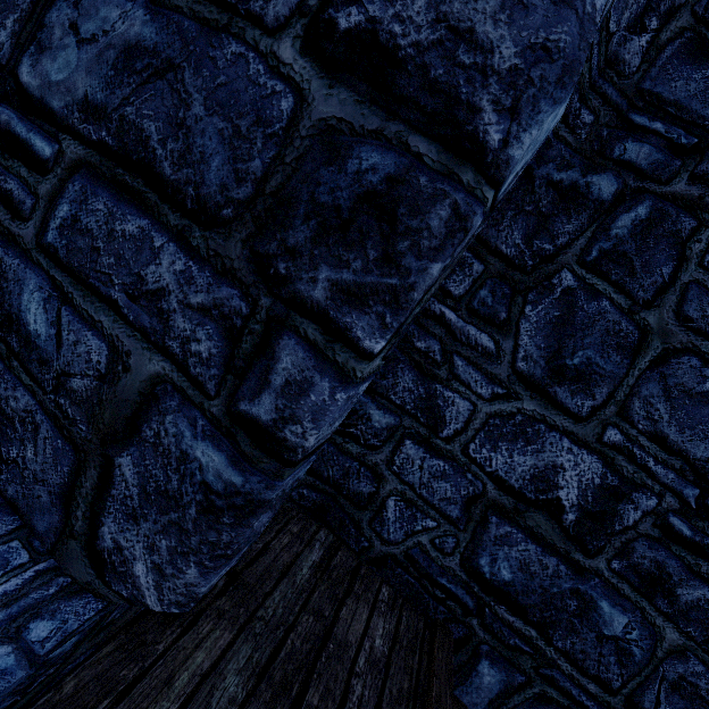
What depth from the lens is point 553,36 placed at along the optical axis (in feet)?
3.27

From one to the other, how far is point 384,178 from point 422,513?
2377 millimetres

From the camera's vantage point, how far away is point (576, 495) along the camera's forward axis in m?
2.42

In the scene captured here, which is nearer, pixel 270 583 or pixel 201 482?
pixel 201 482

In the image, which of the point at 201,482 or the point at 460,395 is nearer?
the point at 201,482

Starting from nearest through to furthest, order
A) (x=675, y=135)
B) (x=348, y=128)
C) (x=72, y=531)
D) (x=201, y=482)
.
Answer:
(x=348, y=128) < (x=201, y=482) < (x=72, y=531) < (x=675, y=135)

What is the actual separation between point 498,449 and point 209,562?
1955mm

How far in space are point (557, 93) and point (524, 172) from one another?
1462 mm

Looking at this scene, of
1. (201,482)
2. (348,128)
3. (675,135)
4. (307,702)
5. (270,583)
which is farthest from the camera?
(675,135)

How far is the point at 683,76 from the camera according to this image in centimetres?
223

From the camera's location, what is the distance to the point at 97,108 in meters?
1.41

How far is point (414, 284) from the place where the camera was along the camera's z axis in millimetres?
1167

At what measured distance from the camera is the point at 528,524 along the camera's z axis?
2506 mm

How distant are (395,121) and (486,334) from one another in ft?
5.79

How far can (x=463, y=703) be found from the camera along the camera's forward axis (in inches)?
96.2

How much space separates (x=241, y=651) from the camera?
5.36 ft

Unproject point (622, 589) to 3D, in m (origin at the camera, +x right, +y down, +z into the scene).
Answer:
(1.75, 1.53, 2.36)

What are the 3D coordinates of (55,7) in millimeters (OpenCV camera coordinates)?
(-1201, -1395, 1467)

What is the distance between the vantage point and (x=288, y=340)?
121 cm

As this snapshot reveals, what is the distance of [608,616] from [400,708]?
1.53 meters

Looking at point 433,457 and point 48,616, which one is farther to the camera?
point 433,457

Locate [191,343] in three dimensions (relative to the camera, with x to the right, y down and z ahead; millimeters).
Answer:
(-585, -39, 1312)

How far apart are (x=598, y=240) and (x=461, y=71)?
72.6 inches
